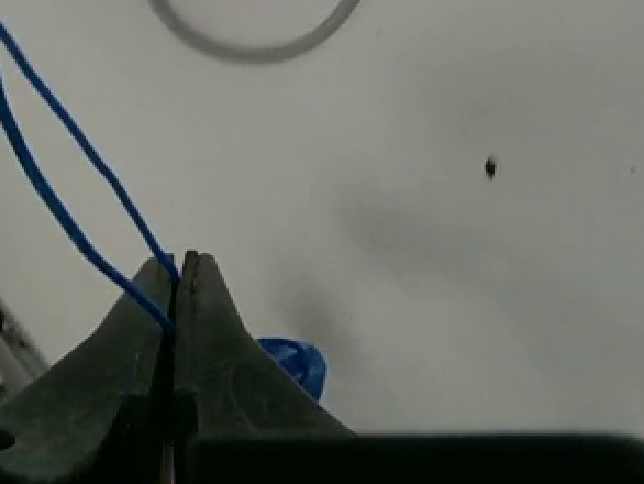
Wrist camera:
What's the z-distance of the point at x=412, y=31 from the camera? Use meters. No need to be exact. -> Somewhere near 0.23 m.
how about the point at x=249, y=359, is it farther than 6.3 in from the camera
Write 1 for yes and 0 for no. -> 0
